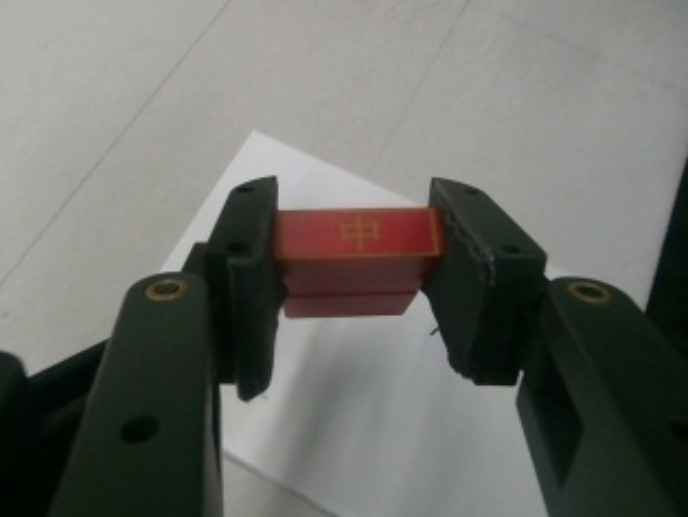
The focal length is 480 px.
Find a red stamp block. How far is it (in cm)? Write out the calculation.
Location: (356, 255)
Endpoints: (281, 262), (430, 262)
Size in pixels = 430 − 281 = 149 px
Actual size ≈ 3.2 cm
Depth = focal length × actual size / size in pixels = 480 × 3.2 / 149 = 10.3 cm
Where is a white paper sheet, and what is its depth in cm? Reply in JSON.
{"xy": [371, 417], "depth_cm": 14.9}
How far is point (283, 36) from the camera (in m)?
0.202
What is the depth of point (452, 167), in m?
0.182
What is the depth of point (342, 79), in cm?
19.5
